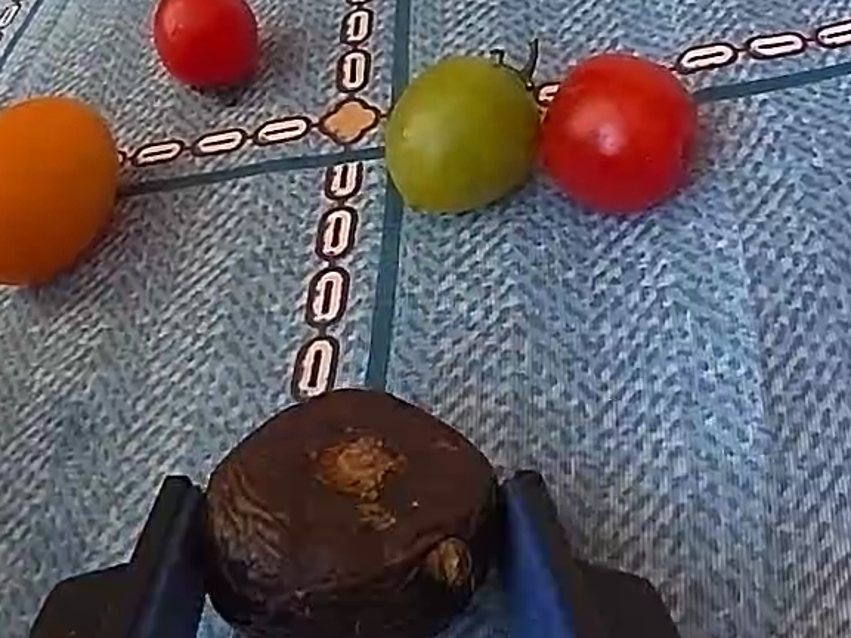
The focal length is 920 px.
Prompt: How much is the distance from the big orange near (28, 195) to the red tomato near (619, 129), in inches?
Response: 4.5 inches

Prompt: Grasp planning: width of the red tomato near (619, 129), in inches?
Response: 1.0 inches

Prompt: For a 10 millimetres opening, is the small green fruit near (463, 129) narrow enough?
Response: nope

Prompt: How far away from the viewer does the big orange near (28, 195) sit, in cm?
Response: 17.7 centimetres

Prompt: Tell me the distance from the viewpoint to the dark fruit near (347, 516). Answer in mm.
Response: 105 millimetres

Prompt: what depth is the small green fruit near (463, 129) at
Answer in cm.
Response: 15.9 centimetres

